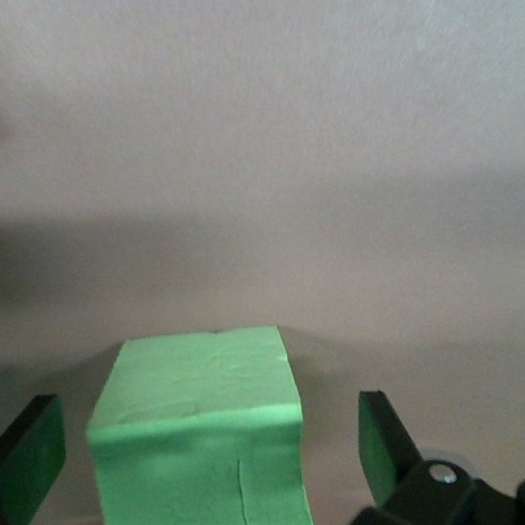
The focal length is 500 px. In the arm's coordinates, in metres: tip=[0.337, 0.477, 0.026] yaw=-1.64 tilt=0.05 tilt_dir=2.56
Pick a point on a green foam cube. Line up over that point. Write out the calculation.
Green foam cube: pixel (199, 438)
Where the gripper would land: (212, 400)
Offset right in the picture ≈ -0.001 m
Offset up in the picture ≈ 0.008 m, after correcting for the viewing angle (in raw pixels, the point is below the landing spot)
Picture right, in the arm's axes = (cos(yaw), sin(yaw)) = (cos(-1.64), sin(-1.64)) = (-0.069, -0.998)
Picture up, in the arm's axes = (-sin(yaw), cos(yaw)) = (0.998, -0.069)
Move = offset right · picture right + offset up · picture up = -0.001 · (-0.069, -0.998) + 0.008 · (0.998, -0.069) = (0.008, 0.000) m
Goal = tip + move = (0.337, 0.477) + (0.008, 0.000) = (0.345, 0.477) m
Distance to move = √(0.008² + 0.000²) = 0.008 m
Already lined up (within 0.02 m)? 0.008 < 0.02, so yes
